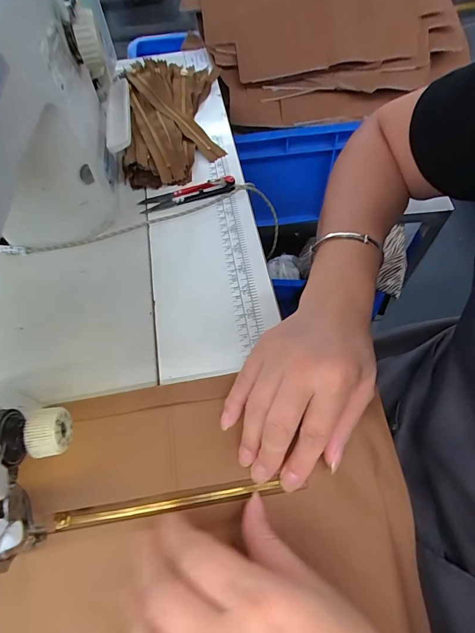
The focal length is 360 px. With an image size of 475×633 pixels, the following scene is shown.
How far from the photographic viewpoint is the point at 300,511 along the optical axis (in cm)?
24.6

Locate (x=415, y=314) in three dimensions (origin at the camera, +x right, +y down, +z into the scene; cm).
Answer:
(45.0, -0.6, 90.8)

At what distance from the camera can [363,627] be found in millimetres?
168

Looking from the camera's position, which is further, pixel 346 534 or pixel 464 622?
pixel 464 622

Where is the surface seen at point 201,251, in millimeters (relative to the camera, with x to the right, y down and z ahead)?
(-36, -65, 357)

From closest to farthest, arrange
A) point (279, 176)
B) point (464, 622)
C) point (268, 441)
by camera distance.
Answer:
point (268, 441), point (464, 622), point (279, 176)

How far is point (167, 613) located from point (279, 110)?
2.043 ft

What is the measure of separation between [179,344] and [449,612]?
32.6 centimetres

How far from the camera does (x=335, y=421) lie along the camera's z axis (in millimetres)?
232

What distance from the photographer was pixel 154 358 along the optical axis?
0.998 ft

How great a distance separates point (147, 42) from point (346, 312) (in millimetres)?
685

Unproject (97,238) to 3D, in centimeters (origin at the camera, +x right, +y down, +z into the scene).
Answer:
(-14.4, -8.1, 36.7)

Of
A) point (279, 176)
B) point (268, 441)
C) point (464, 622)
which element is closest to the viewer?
point (268, 441)

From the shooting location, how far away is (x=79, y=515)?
0.244 metres

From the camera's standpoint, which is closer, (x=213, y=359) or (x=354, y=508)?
(x=354, y=508)

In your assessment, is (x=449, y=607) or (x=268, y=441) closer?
(x=268, y=441)

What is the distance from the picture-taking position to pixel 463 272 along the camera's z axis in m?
0.870

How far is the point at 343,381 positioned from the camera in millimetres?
226

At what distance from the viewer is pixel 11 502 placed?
7.39 inches

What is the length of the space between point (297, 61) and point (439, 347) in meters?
0.566

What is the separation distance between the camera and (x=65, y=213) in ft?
1.103

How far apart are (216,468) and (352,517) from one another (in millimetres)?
99

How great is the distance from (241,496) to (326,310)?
14.5 cm
